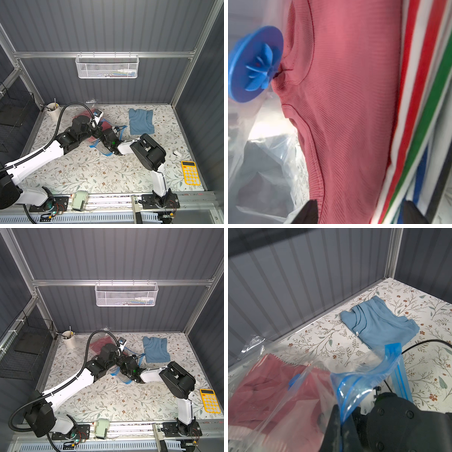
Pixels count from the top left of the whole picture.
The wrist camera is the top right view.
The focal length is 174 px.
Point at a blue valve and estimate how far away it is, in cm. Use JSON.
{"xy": [255, 63], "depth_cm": 10.7}
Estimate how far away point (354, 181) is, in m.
0.115
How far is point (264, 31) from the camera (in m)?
0.103
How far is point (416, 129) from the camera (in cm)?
8.4
